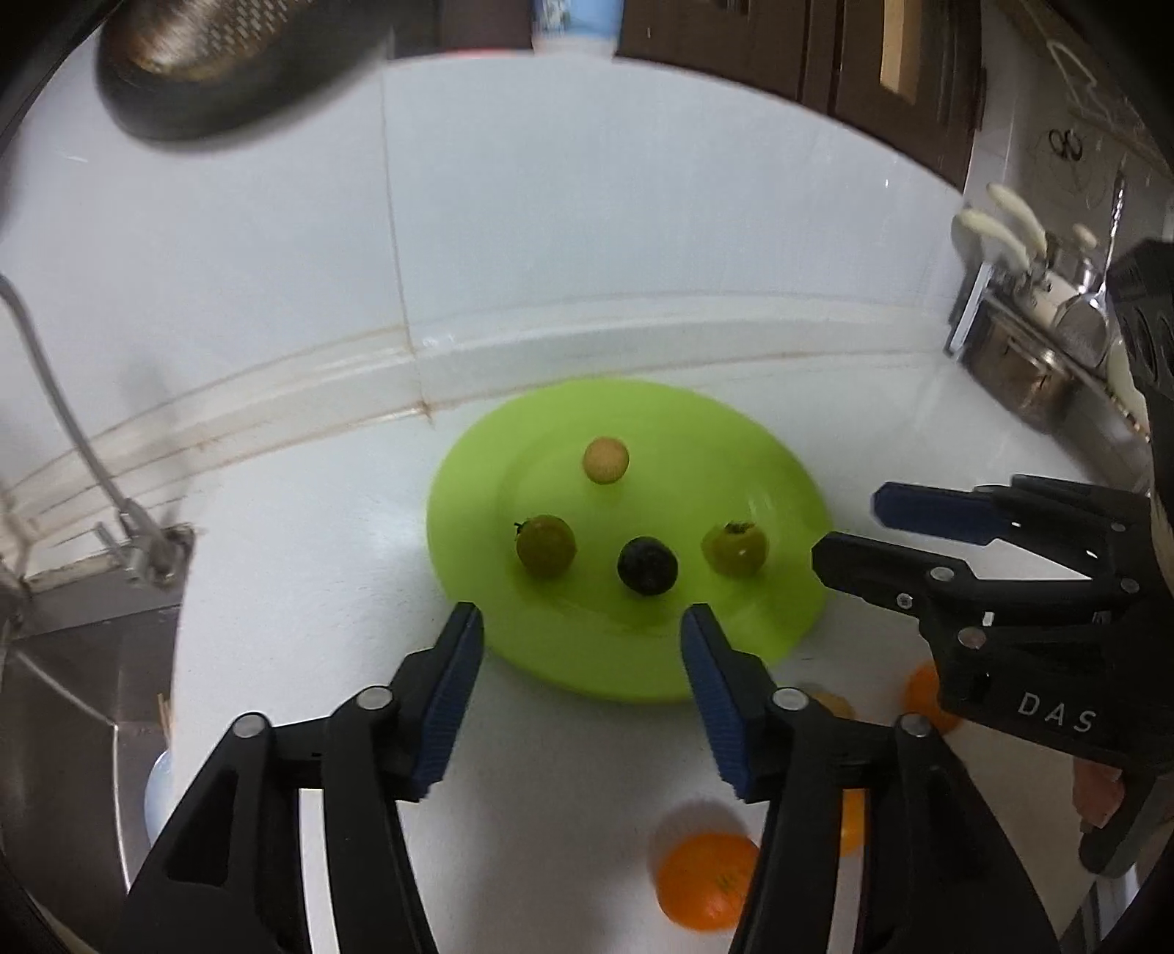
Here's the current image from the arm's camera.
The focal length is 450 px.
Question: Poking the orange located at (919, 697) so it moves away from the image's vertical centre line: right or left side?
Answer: Left.

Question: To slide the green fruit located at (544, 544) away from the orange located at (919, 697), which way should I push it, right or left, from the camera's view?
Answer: Left.

